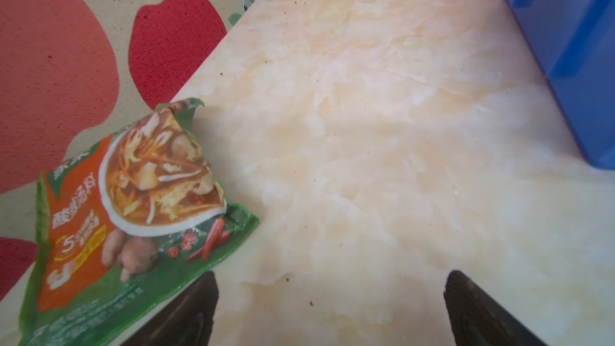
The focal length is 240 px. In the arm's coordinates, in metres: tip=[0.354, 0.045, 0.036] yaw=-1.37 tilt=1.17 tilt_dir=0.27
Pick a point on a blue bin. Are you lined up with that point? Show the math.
Blue bin: pixel (601, 67)
Going straight down, the gripper lands at: (339, 296)
Gap right in the image ≈ 0.148 m
Gap up in the image ≈ 0.087 m
Image right, in the arm's axes = (cos(yaw), sin(yaw)) = (cos(-1.37), sin(-1.37)) = (0.199, -0.980)
Image up, in the arm's axes = (-sin(yaw), cos(yaw)) = (0.980, 0.199)
Move = gap right · image right + gap up · image up = 0.148 · (0.199, -0.980) + 0.087 · (0.980, 0.199) = (0.115, -0.128) m
New position = tip + move = (0.354, 0.045) + (0.115, -0.128) = (0.469, -0.083) m
Distance to move = √(0.115² + (-0.128)²) = 0.172 m
Lined up (within 0.02 m)? 0.172 ≥ 0.02, so no
